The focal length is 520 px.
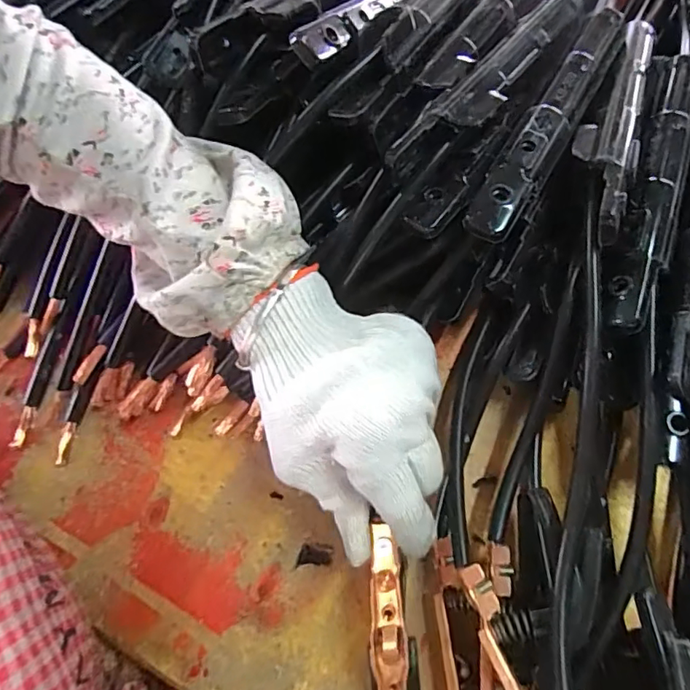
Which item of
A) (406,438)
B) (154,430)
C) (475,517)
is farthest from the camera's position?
(154,430)

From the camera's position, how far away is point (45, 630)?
265 mm

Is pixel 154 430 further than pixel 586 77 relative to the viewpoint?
Yes

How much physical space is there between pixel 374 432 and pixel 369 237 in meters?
0.11

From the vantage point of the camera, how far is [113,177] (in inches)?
10.22

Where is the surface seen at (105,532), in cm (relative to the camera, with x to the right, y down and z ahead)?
(-13.0, 10.2, 34.2)

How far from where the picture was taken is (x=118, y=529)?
34.2cm

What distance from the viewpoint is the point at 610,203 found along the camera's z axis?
232mm

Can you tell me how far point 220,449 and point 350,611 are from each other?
0.390ft

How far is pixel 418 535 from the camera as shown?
25.7 cm

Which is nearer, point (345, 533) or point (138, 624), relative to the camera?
point (345, 533)

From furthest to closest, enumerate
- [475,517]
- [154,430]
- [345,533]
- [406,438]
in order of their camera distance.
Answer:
1. [154,430]
2. [475,517]
3. [345,533]
4. [406,438]

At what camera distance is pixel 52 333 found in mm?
370

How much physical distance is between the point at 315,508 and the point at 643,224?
0.797ft

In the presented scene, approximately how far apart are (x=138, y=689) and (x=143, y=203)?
0.901 ft

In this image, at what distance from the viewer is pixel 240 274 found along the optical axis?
24.9cm

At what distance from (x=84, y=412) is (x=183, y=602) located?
0.13 meters

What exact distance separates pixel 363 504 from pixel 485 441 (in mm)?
100

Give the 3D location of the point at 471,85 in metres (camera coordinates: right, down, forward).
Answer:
(0.071, -0.147, 0.268)

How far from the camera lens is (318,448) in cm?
25.1

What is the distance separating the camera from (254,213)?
0.26 m

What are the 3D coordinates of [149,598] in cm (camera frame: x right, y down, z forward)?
(-10.0, 13.2, 32.7)

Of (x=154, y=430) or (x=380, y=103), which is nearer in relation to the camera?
(x=380, y=103)
